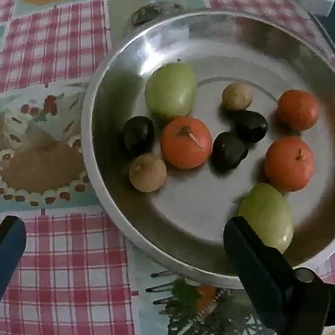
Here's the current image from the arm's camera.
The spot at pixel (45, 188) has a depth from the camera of 20 cm.
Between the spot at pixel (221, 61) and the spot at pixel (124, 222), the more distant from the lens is the spot at pixel (221, 61).
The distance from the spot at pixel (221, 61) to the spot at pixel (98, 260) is 20 cm.
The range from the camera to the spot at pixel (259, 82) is 24 cm.
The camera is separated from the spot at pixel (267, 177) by 21 cm.
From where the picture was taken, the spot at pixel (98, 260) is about 18 cm away.
